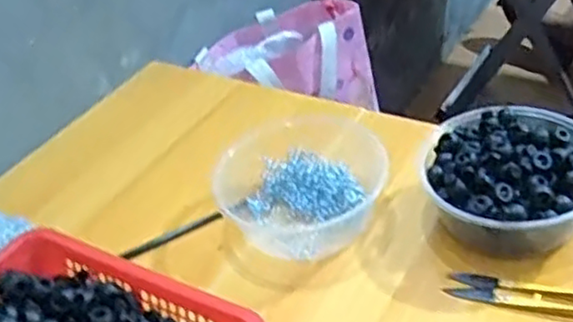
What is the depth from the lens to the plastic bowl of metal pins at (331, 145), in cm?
58.1
